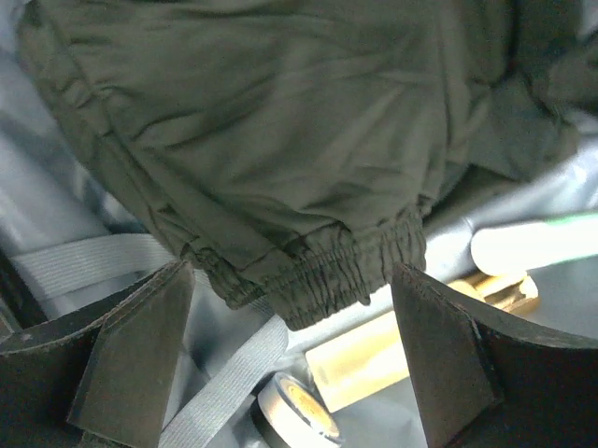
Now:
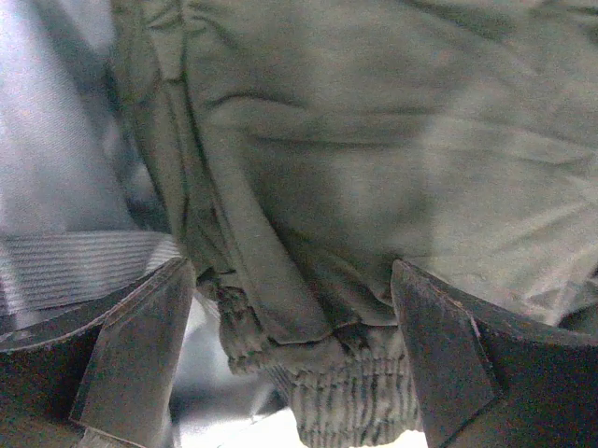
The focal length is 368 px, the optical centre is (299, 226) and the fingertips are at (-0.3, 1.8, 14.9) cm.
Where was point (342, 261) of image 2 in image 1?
[265, 199]
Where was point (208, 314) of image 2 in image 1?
[200, 276]
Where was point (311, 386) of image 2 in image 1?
[277, 288]
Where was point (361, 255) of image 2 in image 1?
[272, 188]
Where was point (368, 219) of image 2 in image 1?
[267, 161]
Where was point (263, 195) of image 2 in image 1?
[193, 180]
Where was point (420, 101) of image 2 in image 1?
[264, 73]
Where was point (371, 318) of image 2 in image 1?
[304, 229]
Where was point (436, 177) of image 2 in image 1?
[298, 114]
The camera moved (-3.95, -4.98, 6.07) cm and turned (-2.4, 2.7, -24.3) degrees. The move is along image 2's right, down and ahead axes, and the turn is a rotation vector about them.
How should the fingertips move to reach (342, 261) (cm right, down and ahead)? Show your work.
In image 1: (265, 199)
Lens distortion: small
With the camera's turn undone = (265, 199) rotated by (2.4, -2.7, 24.3) degrees = (265, 168)
Disparity in y = 168 - 261 = -93 px
Pixels from centre = 168 - 226 = -58 px
Depth = (focal length · move down - pixels from centre · move ahead) / disparity = (368 · (-4.98) - (-58) · 6.07) / (-93) = (-1832.64 - (-352.06)) / (-93) = -1480.58 / (-93) = 15.9 cm
Right of the camera = (x - centre x) · depth / focal length = (342 - 299) · 15.9 / 368 = 1.9 cm
Down from the camera = (y - centre y) · depth / focal length = (261 - 226) · 15.9 / 368 = 1.5 cm
From the fingertips = (right, down, depth) - fingertips = (1.9, 1.5, 15.9) - (-0.3, 1.8, 14.9) = (2.2, -0.3, 1.0) cm
Would closing now pinch that exact spot? maybe
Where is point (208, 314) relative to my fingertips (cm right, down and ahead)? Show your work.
In image 1: (200, 276)
Lens distortion: small
With the camera's turn undone = (200, 276) rotated by (2.4, -2.7, 24.3) degrees = (173, 212)
Disparity in y = 212 - 314 = -102 px
Pixels from centre = 212 - 226 = -14 px
Depth = (focal length · move down - pixels from centre · move ahead) / disparity = (368 · (-4.98) - (-14) · 6.07) / (-102) = (-1832.64 - (-84.98)) / (-102) = -1747.66 / (-102) = 17.1 cm
Right of the camera = (x - centre x) · depth / focal length = (208 - 299) · 17.1 / 368 = -4.2 cm
Down from the camera = (y - centre y) · depth / focal length = (314 - 226) · 17.1 / 368 = 4.1 cm
From the fingertips = (right, down, depth) - fingertips = (-4.2, 4.1, 17.1) - (-0.3, 1.8, 14.9) = (-3.9, 2.3, 2.2) cm
Would closing now pinch that exact spot? no
